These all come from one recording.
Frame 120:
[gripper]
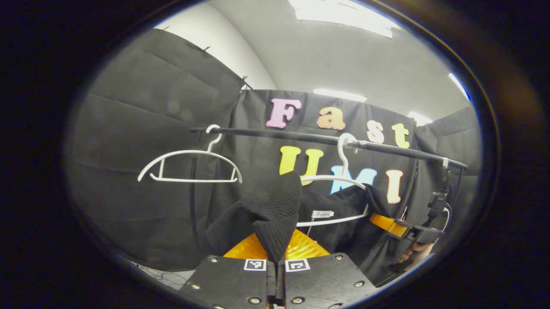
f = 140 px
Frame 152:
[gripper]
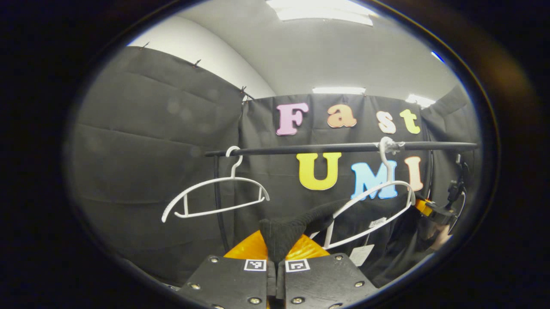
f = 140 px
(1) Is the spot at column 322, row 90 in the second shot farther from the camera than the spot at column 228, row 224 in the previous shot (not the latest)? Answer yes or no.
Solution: yes
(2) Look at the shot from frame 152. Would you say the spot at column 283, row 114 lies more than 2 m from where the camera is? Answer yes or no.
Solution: no
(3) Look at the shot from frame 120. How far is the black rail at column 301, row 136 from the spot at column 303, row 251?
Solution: 0.25 m
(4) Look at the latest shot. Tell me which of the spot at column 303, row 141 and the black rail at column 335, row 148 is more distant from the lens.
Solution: the spot at column 303, row 141
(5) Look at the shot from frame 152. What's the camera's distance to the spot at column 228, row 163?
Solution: 1.08 m
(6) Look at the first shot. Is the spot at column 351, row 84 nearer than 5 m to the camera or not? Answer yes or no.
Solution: yes
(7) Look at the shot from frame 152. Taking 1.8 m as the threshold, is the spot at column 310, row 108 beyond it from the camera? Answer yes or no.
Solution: no
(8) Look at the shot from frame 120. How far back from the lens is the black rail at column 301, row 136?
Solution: 0.29 m
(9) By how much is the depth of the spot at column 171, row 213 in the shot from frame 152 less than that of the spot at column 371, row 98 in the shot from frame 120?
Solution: 1.54 m
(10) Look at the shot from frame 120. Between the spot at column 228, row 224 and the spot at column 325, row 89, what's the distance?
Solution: 3.29 m
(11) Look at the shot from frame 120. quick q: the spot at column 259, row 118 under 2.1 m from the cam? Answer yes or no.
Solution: yes
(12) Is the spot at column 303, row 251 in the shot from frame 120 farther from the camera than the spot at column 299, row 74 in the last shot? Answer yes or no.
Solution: no
